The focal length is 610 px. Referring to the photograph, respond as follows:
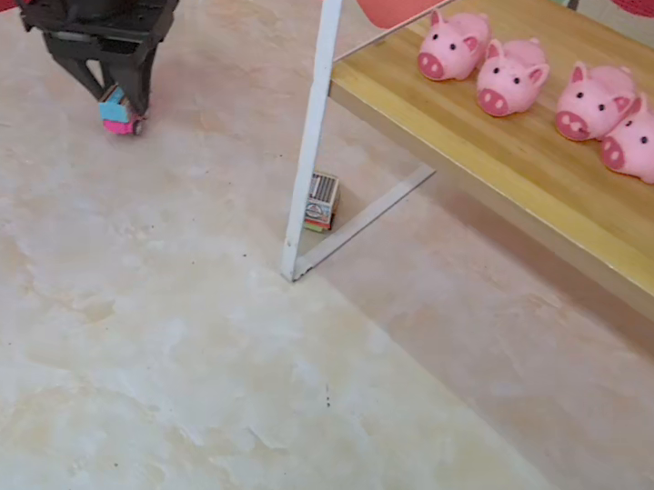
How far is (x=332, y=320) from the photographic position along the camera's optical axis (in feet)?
1.41

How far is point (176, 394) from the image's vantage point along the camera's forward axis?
0.38 meters

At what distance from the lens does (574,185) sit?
0.989ft

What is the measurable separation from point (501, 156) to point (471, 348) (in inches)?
6.58

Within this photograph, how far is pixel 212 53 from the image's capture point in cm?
61.5

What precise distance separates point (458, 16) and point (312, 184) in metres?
0.17

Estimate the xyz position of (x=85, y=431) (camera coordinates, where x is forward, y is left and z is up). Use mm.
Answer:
(352, 141, -100)

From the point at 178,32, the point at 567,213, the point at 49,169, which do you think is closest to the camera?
the point at 567,213

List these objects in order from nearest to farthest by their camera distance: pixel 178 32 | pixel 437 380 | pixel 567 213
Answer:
pixel 567 213, pixel 437 380, pixel 178 32

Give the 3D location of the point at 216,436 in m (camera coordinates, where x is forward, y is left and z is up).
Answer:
(0.365, 0.066, -0.104)

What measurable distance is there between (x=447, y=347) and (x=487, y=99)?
6.90 inches

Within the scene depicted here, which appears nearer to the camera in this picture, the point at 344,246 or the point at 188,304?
the point at 188,304

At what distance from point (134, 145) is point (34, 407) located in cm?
22.8

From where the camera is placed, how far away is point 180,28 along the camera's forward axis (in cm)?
63.2

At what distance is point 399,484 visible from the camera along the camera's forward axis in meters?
0.37

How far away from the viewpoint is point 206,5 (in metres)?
0.67

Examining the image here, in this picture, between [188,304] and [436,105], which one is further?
[188,304]

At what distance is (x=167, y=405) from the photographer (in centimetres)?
37.2

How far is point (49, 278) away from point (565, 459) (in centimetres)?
34.9

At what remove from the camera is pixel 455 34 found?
0.33 metres

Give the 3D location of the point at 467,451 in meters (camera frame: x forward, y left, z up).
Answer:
(0.388, -0.082, -0.114)

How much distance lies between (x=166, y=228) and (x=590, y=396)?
31.3cm
